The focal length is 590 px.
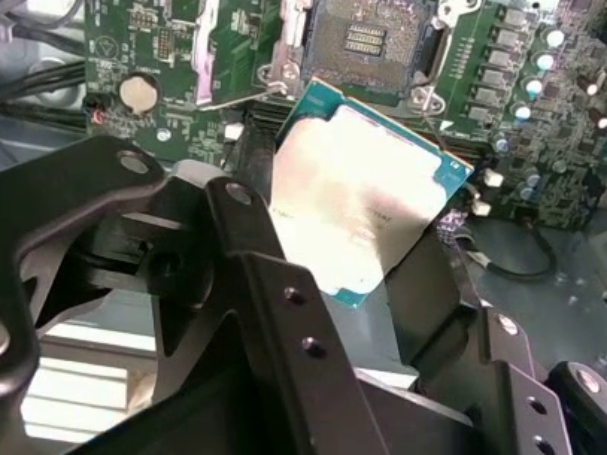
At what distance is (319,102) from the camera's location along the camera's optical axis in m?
0.140

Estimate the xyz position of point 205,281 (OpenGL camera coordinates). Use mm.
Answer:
(-17, -9, -104)

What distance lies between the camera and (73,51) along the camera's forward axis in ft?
1.057

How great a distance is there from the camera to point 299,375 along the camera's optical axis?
73 millimetres

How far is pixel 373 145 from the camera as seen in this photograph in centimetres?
13.8

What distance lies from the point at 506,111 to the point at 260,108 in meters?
0.135

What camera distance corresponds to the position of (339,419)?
6.9 centimetres

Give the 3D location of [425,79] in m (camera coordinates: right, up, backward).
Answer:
(0.065, 0.078, -0.315)

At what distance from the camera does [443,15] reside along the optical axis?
0.294 metres

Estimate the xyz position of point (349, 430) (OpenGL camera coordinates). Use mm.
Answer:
(5, -24, -68)

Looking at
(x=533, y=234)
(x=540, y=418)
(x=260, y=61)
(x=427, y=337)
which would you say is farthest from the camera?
(x=533, y=234)

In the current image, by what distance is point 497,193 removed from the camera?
1.138ft

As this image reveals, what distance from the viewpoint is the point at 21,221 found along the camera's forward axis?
3.20 inches

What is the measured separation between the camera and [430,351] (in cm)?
12.5

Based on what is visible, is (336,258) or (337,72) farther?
(337,72)

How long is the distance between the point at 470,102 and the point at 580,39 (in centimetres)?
6.1

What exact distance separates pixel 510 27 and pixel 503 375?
24.8 centimetres

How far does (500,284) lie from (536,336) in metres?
0.040

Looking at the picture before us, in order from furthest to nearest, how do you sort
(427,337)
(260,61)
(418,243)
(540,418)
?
(260,61) > (418,243) > (427,337) > (540,418)

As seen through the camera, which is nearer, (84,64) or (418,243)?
(418,243)

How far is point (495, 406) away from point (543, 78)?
0.872ft

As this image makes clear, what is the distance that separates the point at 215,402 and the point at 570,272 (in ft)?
0.966

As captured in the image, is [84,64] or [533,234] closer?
[84,64]
